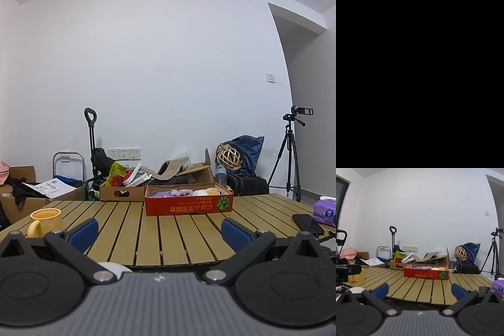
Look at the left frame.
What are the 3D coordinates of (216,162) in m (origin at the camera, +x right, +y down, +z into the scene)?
(0.363, -0.044, 1.417)

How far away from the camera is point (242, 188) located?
3.059 ft

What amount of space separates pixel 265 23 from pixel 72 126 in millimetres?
2176

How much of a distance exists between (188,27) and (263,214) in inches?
64.18

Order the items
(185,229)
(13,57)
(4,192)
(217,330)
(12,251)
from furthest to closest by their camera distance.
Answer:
(13,57) > (4,192) > (185,229) > (12,251) > (217,330)

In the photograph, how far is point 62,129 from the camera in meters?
1.423

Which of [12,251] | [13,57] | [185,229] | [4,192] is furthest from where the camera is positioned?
[13,57]

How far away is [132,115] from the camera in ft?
4.749

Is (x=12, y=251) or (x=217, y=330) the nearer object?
(x=217, y=330)

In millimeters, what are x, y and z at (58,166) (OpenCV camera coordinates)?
(-921, -16, 1444)

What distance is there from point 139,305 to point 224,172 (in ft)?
3.666

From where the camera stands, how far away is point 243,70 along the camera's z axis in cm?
144.9

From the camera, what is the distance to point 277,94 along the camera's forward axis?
1477 mm

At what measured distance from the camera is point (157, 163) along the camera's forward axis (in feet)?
4.881

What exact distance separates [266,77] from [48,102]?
77.31 inches

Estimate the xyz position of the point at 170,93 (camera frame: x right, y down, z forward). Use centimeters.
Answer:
(2.1, -58.9, 144.5)

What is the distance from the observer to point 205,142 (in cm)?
148.8

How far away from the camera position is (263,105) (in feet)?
4.857

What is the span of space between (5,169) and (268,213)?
1.855 m

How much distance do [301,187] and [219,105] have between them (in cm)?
201.0

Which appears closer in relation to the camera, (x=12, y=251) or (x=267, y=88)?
(x=12, y=251)

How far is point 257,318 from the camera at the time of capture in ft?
0.118

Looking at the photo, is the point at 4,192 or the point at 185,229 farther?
the point at 4,192
